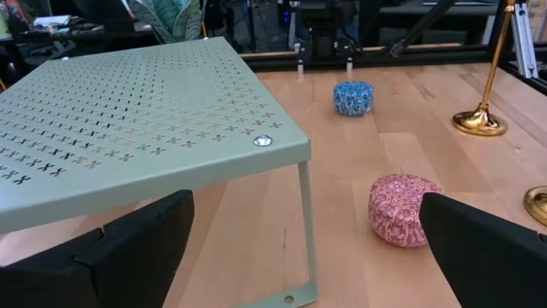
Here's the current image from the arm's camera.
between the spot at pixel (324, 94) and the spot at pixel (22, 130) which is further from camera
spot at pixel (324, 94)
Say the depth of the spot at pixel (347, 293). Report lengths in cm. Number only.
23.9
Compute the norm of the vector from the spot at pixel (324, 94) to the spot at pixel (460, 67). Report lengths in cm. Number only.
33.2
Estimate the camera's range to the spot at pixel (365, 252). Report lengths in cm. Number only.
27.2
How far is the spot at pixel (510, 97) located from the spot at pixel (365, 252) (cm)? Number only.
44.4
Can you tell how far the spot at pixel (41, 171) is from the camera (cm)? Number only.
15.8
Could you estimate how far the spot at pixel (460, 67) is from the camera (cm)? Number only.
67.8
